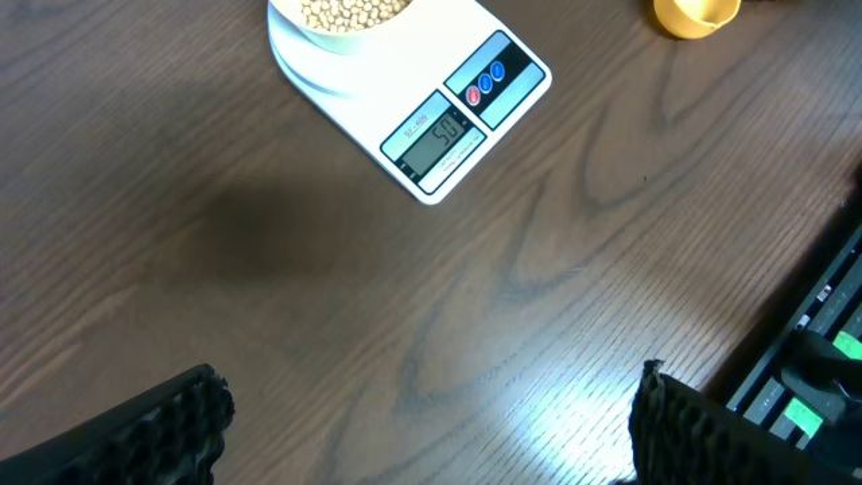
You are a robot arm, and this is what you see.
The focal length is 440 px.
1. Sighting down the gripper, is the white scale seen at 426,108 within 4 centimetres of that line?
Yes
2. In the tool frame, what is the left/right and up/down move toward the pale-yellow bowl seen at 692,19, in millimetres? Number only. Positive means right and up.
[210, 80]
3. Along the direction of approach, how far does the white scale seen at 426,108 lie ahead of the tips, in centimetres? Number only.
28
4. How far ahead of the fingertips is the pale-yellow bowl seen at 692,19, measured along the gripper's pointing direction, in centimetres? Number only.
33
